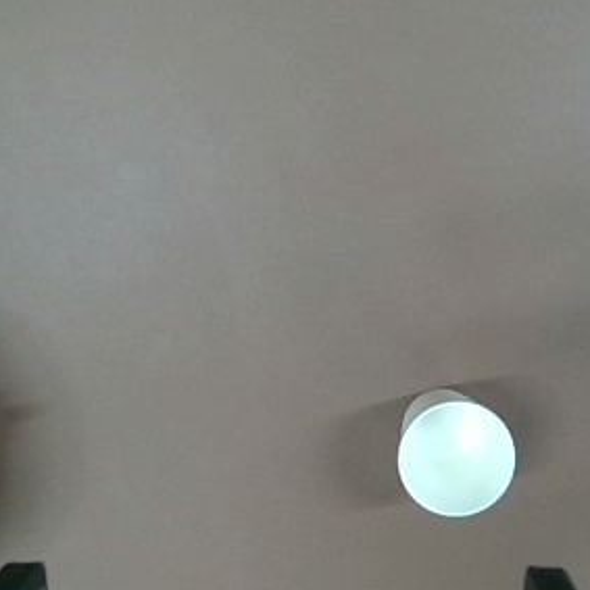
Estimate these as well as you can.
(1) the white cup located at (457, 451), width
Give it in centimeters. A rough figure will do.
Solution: Looks like 8 cm.
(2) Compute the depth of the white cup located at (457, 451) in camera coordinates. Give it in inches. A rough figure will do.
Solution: 21 in, roughly.
